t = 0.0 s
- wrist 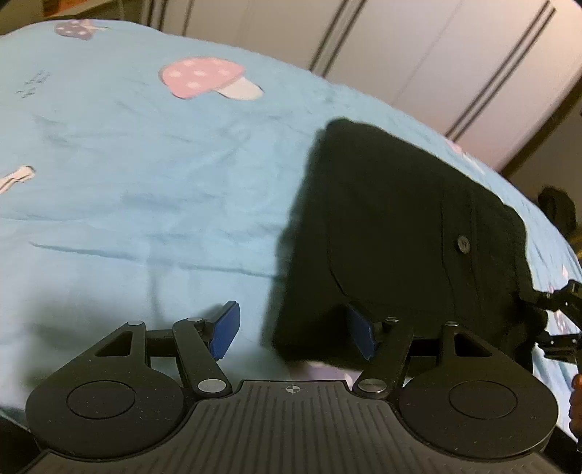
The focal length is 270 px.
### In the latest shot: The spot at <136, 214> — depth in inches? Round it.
7

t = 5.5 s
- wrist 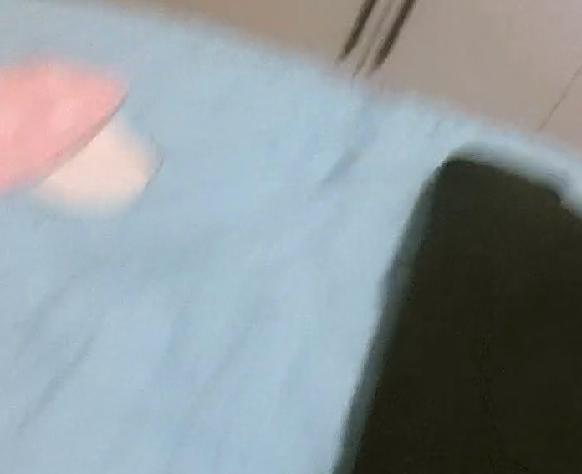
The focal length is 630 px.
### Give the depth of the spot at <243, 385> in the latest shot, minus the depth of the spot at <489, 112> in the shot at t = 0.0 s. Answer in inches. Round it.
-30

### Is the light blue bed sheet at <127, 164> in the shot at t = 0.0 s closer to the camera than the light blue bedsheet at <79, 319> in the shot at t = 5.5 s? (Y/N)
Y

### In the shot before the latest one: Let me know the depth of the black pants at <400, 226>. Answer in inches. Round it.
8

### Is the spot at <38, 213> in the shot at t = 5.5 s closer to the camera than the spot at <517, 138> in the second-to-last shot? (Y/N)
Y

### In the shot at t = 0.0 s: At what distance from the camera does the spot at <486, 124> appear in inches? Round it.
43

